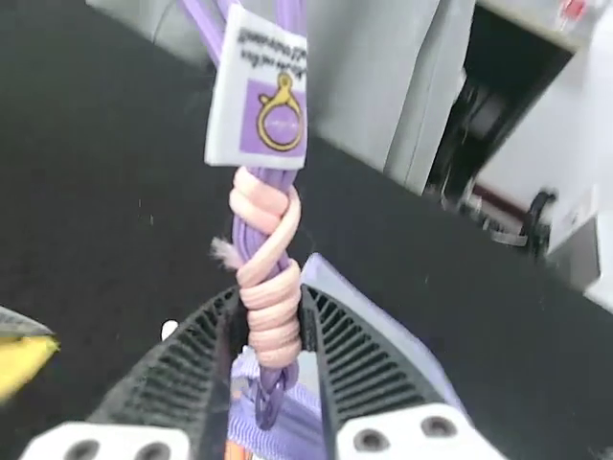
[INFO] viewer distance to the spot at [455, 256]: 0.42 m
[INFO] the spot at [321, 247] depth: 0.38 m
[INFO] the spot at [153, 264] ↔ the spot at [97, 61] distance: 0.26 m
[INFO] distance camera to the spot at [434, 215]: 0.45 m
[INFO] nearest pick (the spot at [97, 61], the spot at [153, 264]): the spot at [153, 264]
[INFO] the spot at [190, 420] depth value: 0.08 m
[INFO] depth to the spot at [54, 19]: 0.48 m
